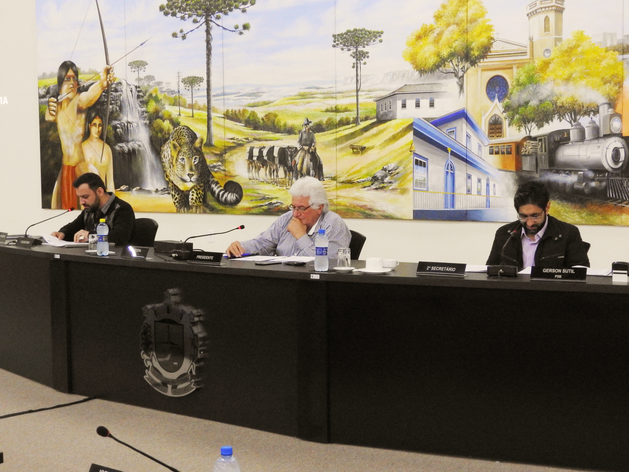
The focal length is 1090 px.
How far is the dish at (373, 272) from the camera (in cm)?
520.6
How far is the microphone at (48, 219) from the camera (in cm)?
705.9
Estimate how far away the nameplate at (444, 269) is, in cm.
512.2
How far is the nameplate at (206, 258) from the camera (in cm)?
579.1
